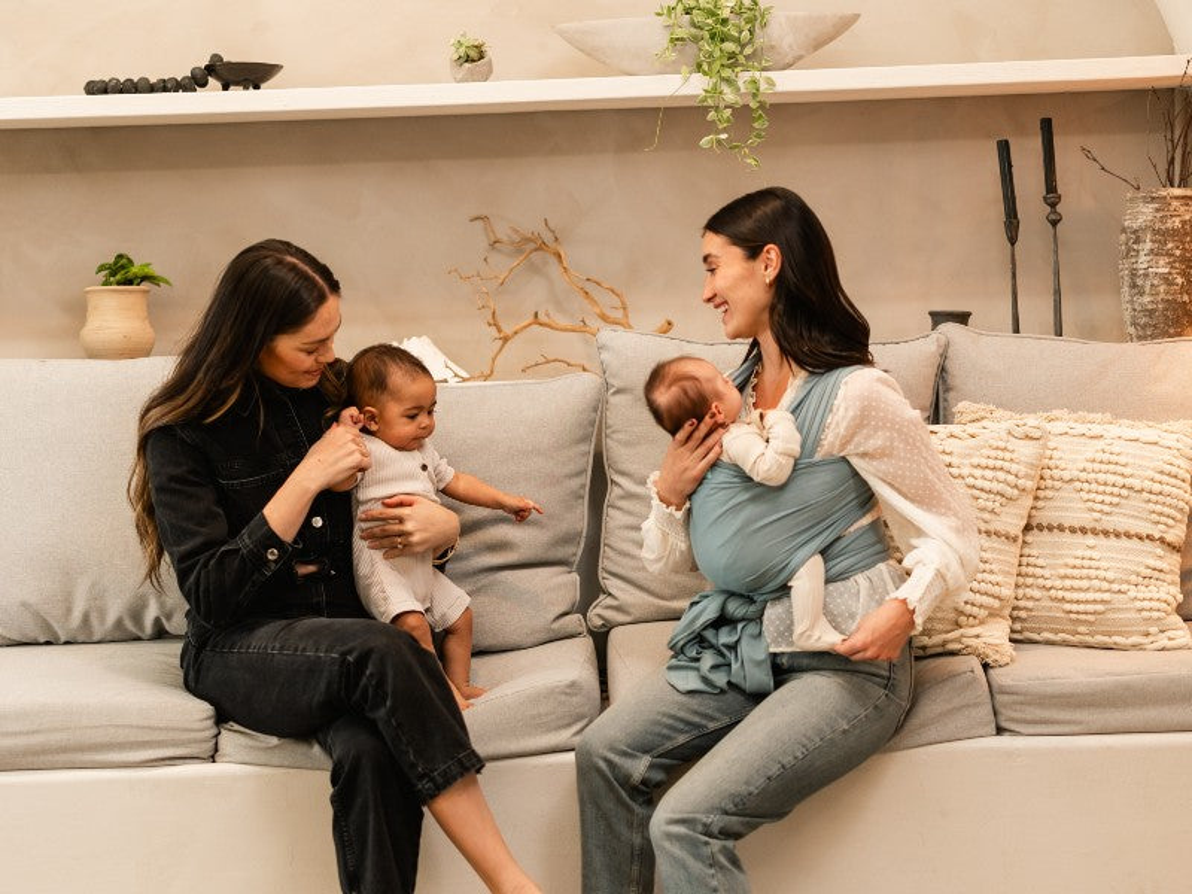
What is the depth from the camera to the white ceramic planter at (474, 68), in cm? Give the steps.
Edges: (451, 74), (493, 68)
True span across the view ≈ 9.1 cm
Span in pixels = √((493 − 451)² + (74 − 68)²) = 42 px
Focal length ≈ 1290 px
Distance = focal length × true span / span in pixels = 1290 × 9.1 / 42 = 279.5 cm
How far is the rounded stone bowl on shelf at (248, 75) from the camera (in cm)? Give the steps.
Edges: (203, 68), (280, 72)
True span across the view ≈ 16.6 cm
Span in pixels = √((280 − 203)² + (72 − 68)²) = 77 px
Distance = focal length × true span / span in pixels = 1290 × 16.6 / 77 = 278.1 cm
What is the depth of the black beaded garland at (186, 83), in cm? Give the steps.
Edges: (87, 81), (278, 73)
True span across the view ≈ 41.2 cm
Span in pixels = √((278 − 87)² + (81 − 73)²) = 191 px
Distance = focal length × true span / span in pixels = 1290 × 41.2 / 191 = 278.3 cm
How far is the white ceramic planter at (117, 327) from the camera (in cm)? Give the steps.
Edges: (79, 335), (155, 335)
True span across the view ≈ 16.6 cm
Span in pixels = 155 − 79 = 76 px
Distance = focal length × true span / span in pixels = 1290 × 16.6 / 76 = 281.8 cm
